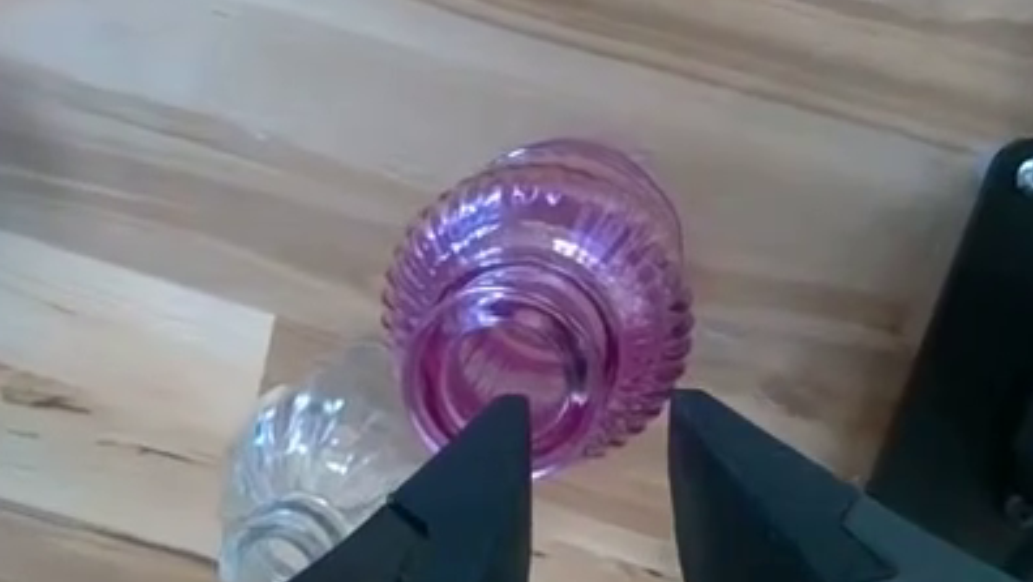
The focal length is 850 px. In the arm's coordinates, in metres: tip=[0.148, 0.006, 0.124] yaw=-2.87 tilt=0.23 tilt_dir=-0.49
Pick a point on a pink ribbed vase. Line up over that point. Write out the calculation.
Pink ribbed vase: at (536, 301)
Where the gripper would land: (615, 383)
Gap right in the image ≈ -0.013 m
Gap up in the image ≈ 0.010 m
Image right, in the arm's axes = (cos(yaw), sin(yaw)) = (cos(-2.87), sin(-2.87)) = (-0.963, -0.268)
Image up, in the arm's axes = (-sin(yaw), cos(yaw)) = (0.268, -0.963)
Move = gap right * image right + gap up * image up = -0.013 * (-0.963, -0.268) + 0.010 * (0.268, -0.963) = (0.015, -0.006) m
Target = tip + move = (0.148, 0.006) + (0.015, -0.006) = (0.163, 0.000) m
Length of the move = sqrt(0.015^2 + (-0.006)^2) = 0.016 m
Lined up before the move (within 0.02 m)? 0.016 < 0.02, so yes
